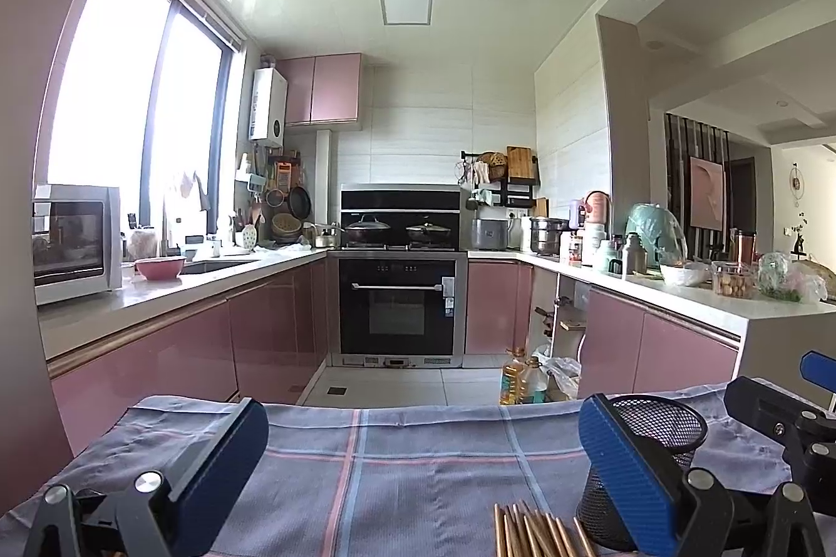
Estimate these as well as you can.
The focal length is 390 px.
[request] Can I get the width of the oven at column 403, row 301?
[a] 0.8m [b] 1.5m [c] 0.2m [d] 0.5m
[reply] [a] 0.8m
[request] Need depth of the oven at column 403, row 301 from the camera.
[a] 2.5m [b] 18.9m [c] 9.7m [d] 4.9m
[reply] [a] 2.5m
